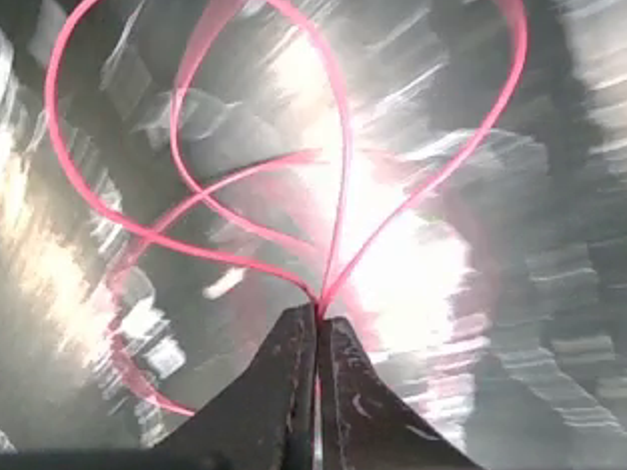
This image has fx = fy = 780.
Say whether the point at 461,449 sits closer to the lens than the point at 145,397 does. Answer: yep
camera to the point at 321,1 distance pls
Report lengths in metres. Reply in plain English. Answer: It's roughly 0.233 m from the lens.
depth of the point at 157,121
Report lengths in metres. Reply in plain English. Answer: 0.236 m.
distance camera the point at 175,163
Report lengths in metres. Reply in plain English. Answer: It's roughly 0.240 m from the lens.
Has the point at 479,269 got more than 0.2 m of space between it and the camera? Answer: yep
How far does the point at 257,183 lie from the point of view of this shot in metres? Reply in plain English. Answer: About 0.246 m.
